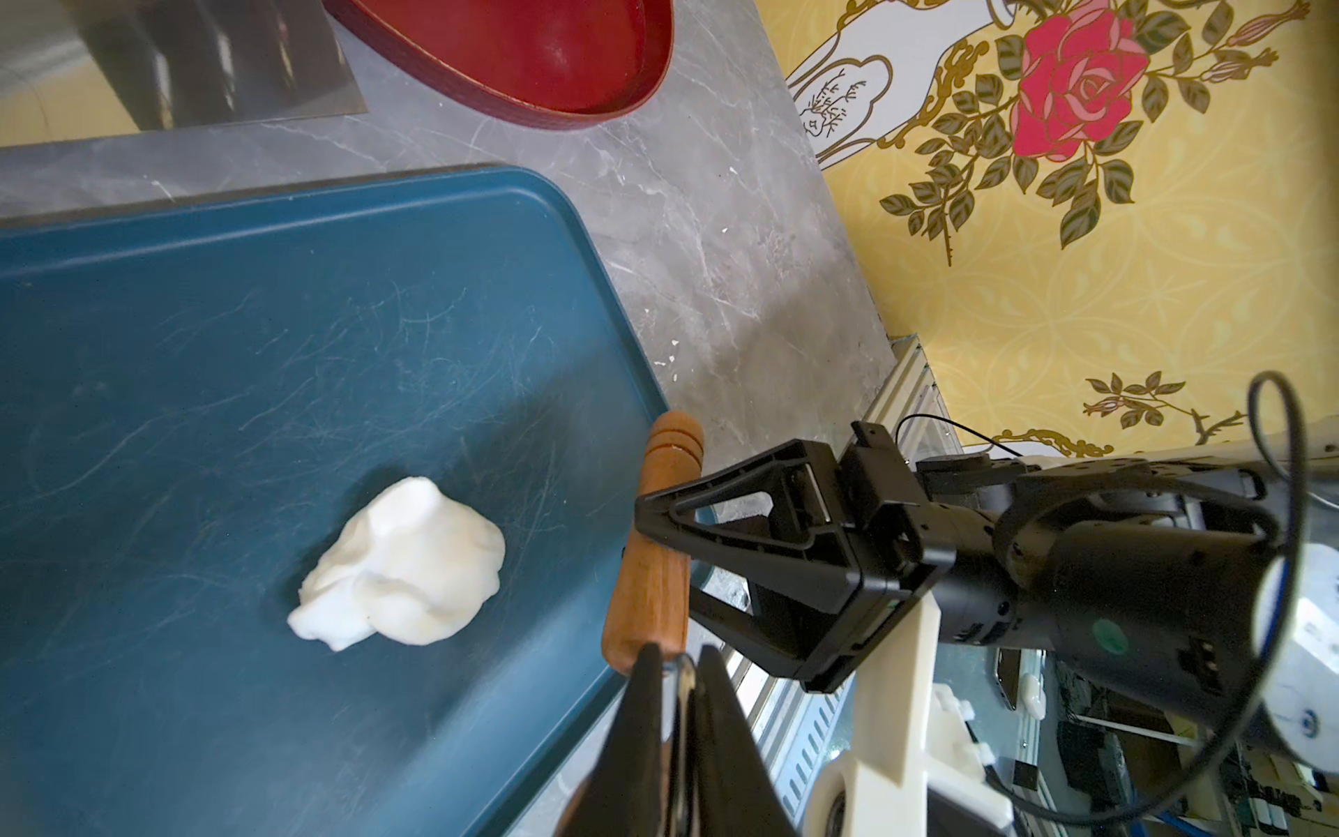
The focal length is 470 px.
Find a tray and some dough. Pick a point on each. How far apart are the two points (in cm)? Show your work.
Tray: pixel (217, 326), depth ≈ 18.3 cm
Dough: pixel (402, 562), depth ≈ 19.2 cm
Offset across the image ≈ 11.2 cm
Depth offset = 19.2 - 18.3 = 0.9 cm
Total distance = √(offset across the image² + depth offset²) = √(11.2² + 0.9²) = 11.2 cm
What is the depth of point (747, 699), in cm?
32.8
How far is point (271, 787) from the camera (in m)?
0.170
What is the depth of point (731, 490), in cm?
20.0
